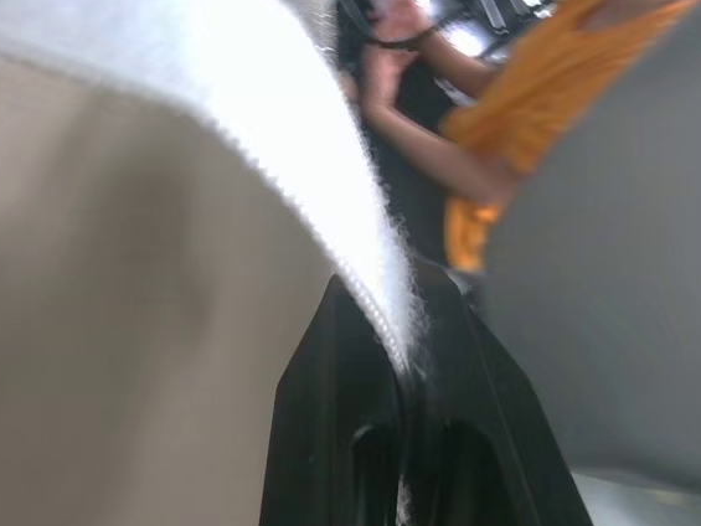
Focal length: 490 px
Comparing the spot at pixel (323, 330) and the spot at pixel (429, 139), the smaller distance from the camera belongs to the spot at pixel (323, 330).
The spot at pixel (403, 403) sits 6.1 centimeters from the camera.
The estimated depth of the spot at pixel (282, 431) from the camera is 6.1 centimeters.
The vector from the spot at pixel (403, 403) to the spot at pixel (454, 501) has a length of 1.4 centimeters.
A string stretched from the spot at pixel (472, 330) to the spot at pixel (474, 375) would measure 0.7 centimeters.
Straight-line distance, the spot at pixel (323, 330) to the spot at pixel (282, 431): 1.4 centimeters.
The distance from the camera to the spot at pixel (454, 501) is 6.1 centimeters.
